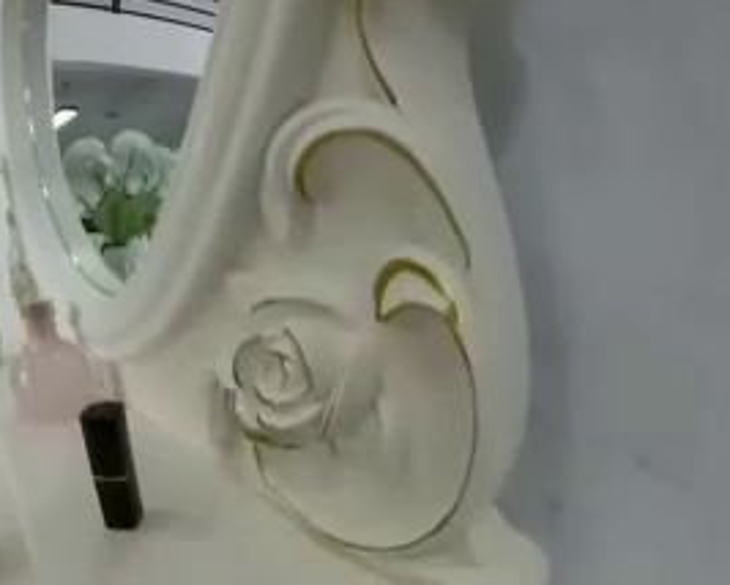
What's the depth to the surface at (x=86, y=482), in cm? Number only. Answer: 21.9
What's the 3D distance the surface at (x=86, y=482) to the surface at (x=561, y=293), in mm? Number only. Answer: 300
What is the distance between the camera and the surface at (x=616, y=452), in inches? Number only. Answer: 6.4
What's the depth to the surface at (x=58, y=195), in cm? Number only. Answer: 42.9
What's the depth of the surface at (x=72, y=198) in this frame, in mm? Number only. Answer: 446
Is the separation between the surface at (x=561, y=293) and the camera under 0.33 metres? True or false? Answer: True.
